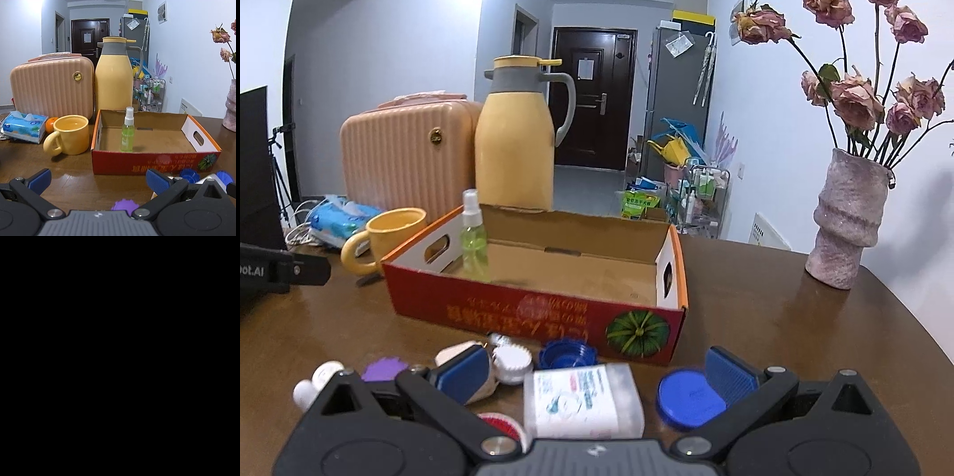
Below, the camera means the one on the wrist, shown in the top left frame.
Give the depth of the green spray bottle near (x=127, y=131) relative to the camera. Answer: 35.5 cm.
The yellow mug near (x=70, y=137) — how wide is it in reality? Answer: 10.9 cm.
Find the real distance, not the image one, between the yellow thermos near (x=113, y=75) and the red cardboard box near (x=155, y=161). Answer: 29.9 cm.
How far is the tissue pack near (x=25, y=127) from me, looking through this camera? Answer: 40.8 cm.
